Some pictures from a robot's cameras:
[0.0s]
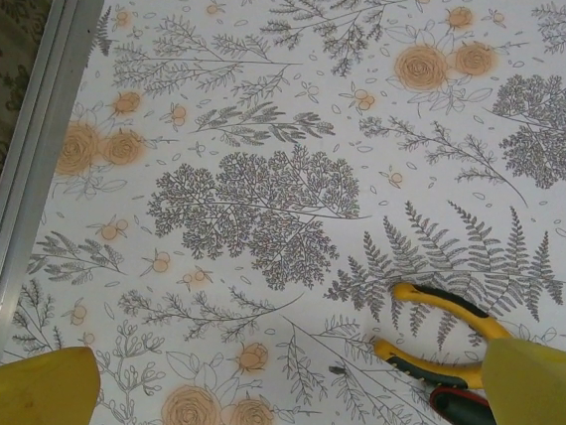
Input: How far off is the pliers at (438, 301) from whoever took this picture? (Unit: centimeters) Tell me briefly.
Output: About 24.6 cm from the camera.
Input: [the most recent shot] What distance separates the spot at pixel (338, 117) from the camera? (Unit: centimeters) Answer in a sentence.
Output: It's about 29.8 cm away.
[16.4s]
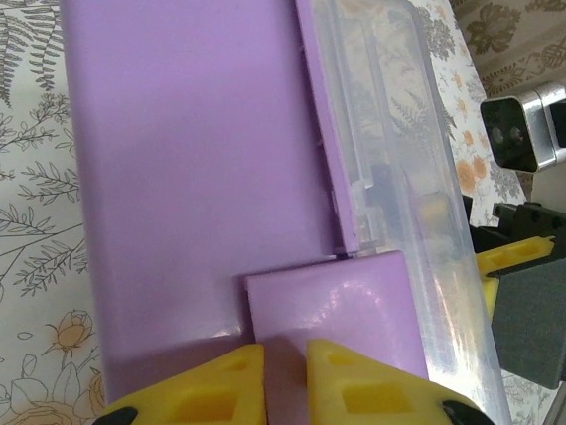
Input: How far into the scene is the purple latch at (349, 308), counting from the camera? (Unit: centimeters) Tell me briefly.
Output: Depth: 10.1 cm.
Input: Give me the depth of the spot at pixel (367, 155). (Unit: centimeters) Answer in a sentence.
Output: Its depth is about 12.1 cm.
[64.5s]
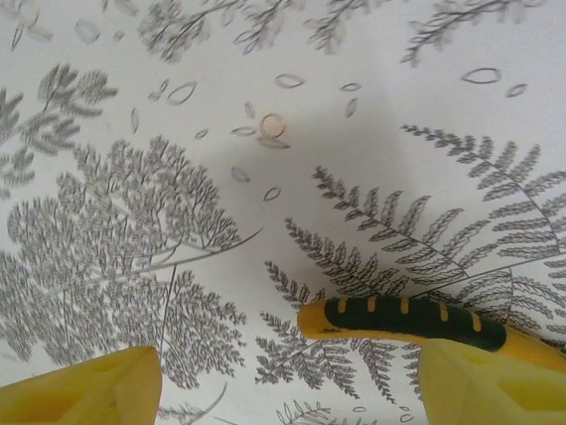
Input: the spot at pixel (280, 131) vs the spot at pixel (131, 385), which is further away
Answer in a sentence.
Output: My answer is the spot at pixel (280, 131).
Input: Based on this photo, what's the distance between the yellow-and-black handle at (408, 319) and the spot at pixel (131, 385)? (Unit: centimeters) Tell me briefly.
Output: 7.6 cm
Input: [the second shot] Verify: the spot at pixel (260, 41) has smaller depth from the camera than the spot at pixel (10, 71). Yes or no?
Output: yes
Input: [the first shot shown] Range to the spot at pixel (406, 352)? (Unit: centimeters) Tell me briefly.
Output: 25.3 cm from the camera.
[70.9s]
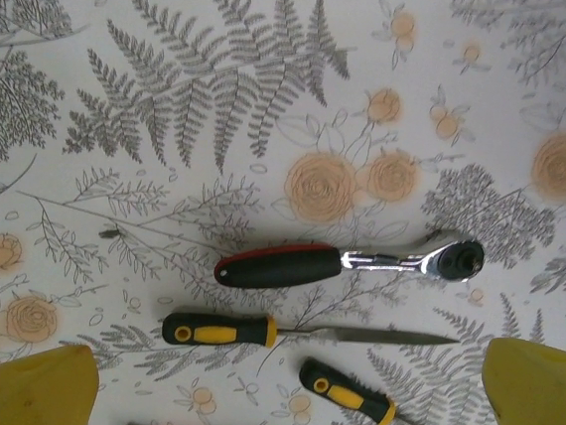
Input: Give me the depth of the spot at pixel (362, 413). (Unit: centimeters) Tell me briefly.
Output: Somewhere near 23.4 cm.
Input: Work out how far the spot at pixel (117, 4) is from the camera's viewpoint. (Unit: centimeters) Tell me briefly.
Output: Depth: 19.8 cm.
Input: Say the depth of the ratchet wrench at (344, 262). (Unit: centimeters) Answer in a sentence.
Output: I'd say 22.2 cm.
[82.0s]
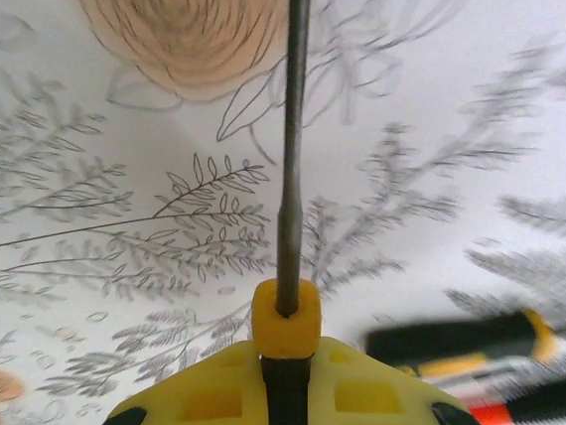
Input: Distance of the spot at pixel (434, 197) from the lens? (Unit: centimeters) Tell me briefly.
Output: Approximately 10.2 cm.
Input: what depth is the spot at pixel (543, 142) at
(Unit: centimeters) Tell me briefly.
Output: Depth: 9.2 cm.
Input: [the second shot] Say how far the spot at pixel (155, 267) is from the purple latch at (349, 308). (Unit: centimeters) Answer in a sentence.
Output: It comes to 5.0 cm.
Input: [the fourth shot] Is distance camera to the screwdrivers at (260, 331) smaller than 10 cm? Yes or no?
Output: no
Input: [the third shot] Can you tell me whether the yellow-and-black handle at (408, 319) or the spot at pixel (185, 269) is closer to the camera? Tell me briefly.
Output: Looks like the yellow-and-black handle at (408, 319).
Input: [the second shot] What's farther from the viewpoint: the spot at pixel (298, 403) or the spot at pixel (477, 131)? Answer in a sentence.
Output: The spot at pixel (477, 131) is farther.
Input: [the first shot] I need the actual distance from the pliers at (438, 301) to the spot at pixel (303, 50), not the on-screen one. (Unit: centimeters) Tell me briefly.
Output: Roughly 21.7 cm in a straight line.
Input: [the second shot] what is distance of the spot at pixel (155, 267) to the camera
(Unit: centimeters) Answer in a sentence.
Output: I'd estimate 9.3 cm.
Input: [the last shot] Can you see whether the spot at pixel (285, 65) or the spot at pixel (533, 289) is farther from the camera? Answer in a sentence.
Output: The spot at pixel (533, 289) is the more distant one.
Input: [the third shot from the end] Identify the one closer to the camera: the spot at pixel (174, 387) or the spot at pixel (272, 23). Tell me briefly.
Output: Looks like the spot at pixel (272, 23).
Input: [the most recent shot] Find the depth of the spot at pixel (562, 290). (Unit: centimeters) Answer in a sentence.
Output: That's 12.5 cm.
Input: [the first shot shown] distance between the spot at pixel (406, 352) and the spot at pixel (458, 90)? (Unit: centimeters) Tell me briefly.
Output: Roughly 19.8 cm.
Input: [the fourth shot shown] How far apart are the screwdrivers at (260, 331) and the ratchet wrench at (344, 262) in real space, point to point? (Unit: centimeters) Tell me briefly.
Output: Approximately 6.1 cm.
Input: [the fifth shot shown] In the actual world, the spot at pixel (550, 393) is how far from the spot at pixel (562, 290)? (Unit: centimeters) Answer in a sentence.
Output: The distance is about 6.4 cm.
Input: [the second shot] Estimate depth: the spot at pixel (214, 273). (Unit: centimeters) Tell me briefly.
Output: Depth: 9.6 cm.
